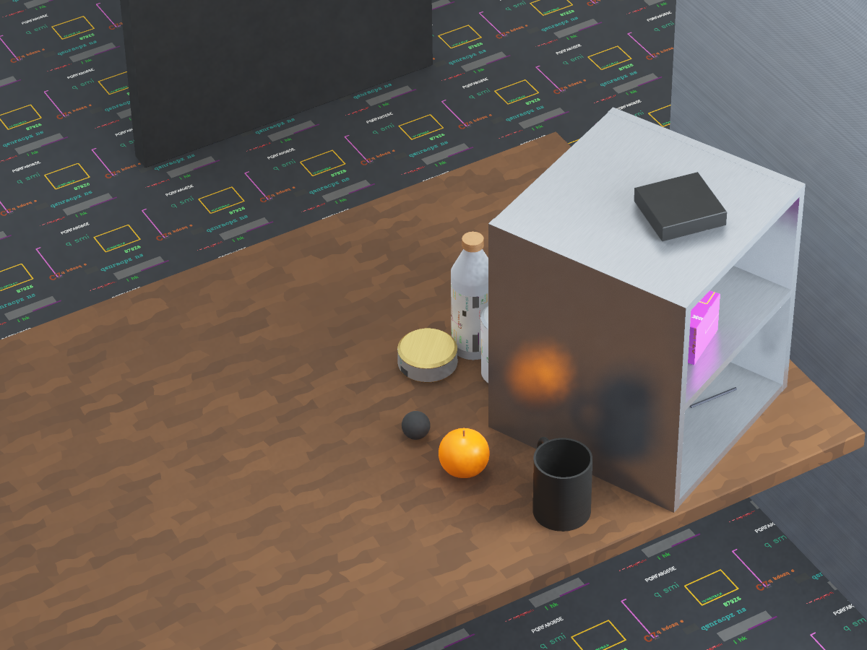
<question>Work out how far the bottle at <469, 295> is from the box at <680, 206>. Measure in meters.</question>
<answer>0.41 metres.</answer>
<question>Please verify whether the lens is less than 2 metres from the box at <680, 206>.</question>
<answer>No.</answer>
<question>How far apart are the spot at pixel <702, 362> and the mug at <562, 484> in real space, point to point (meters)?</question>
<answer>0.25 metres.</answer>
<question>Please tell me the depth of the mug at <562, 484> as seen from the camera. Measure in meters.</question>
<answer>3.90 metres.</answer>
